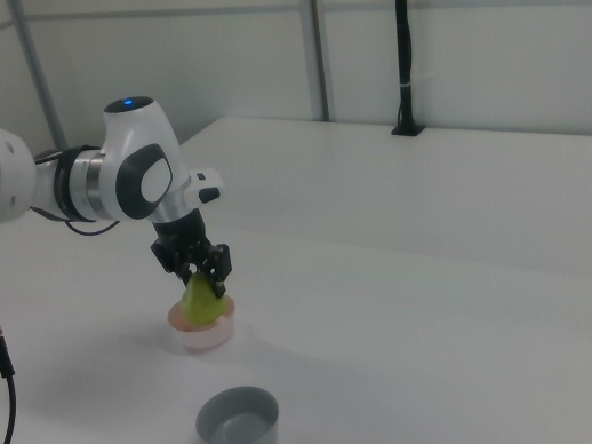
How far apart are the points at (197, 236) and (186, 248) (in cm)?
4.1
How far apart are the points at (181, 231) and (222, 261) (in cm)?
8.3
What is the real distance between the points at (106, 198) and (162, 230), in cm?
16.3
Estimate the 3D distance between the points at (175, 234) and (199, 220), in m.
0.04
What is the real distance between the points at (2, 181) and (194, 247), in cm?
43.1
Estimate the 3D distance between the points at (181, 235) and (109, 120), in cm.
20.7
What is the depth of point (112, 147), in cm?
91.9
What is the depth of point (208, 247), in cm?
109.7
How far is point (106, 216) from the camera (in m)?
0.94
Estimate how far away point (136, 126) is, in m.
0.94
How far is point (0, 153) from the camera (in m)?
0.69
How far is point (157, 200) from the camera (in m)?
0.94
